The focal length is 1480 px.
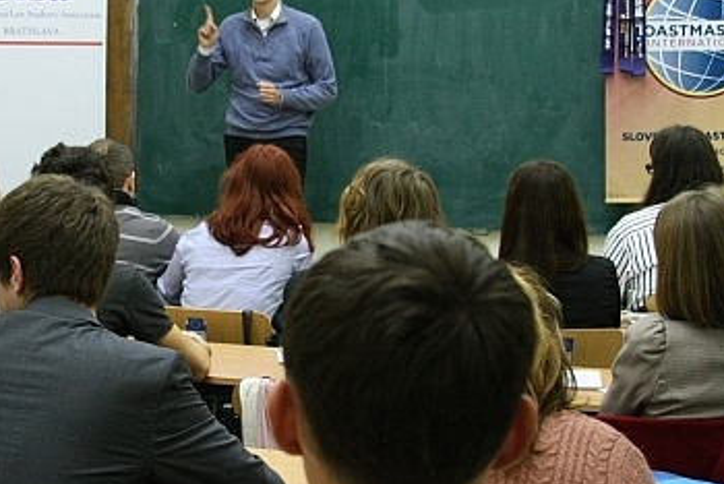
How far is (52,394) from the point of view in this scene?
2370mm

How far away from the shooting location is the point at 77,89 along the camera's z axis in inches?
295

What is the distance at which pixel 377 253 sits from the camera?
3.58 feet

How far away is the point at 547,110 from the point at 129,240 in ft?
9.11

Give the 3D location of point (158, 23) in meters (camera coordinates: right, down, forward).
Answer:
(-1.06, -1.14, 7.66)

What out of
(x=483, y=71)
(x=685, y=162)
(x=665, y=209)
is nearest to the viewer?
(x=665, y=209)

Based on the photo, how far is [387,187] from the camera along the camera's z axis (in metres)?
4.32

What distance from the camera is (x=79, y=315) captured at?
2.50 metres

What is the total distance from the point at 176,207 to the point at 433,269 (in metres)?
6.82

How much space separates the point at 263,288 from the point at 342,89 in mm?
2668

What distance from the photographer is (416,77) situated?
7415 millimetres

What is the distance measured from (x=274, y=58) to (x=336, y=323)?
20.4 ft

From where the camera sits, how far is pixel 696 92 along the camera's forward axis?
717 centimetres

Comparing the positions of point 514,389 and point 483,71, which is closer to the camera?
point 514,389

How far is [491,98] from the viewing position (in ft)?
24.2

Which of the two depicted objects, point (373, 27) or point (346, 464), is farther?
point (373, 27)

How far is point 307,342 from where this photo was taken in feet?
3.52

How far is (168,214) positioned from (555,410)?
18.9ft

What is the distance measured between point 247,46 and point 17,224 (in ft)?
15.5

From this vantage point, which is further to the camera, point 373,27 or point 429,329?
point 373,27

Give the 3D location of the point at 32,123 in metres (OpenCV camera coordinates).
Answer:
(-1.70, -0.61, 7.52)

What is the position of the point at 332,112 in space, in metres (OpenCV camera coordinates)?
(-0.15, -0.66, 7.50)

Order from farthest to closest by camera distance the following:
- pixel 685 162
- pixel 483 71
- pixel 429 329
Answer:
pixel 483 71, pixel 685 162, pixel 429 329
